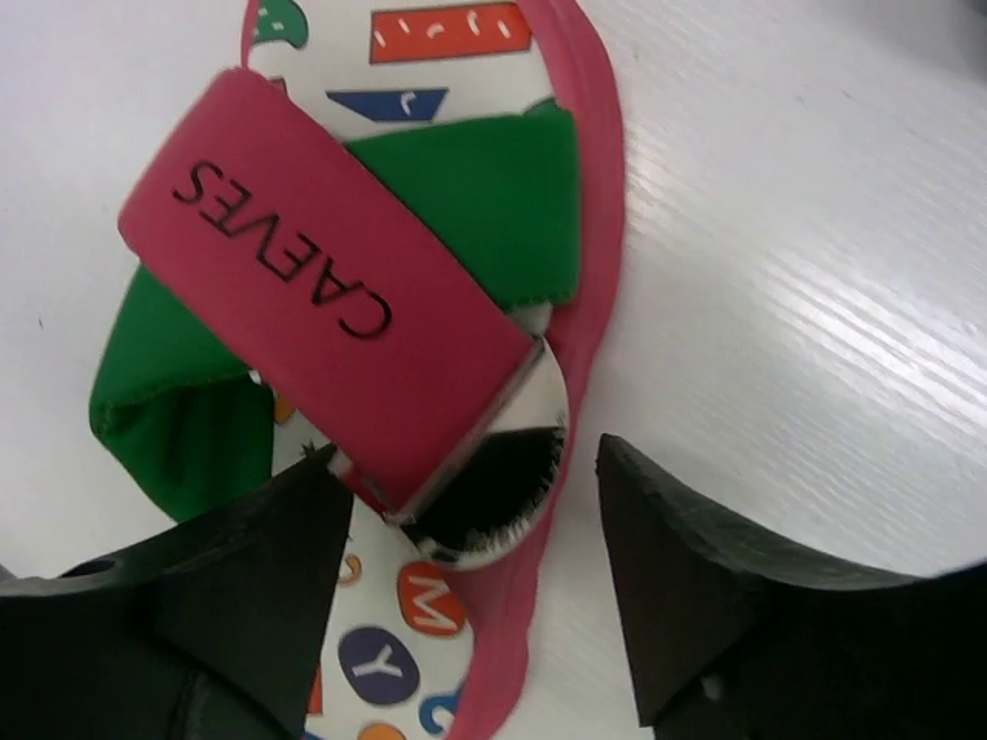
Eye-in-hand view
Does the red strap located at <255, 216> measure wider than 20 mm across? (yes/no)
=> yes
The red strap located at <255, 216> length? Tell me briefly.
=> around 81 mm
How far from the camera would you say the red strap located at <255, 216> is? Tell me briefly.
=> Close to 112 mm.
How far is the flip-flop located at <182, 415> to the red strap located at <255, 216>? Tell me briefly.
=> Looks like 58 mm.
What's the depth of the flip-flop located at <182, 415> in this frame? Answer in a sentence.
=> The camera is 143 mm from the flip-flop located at <182, 415>.
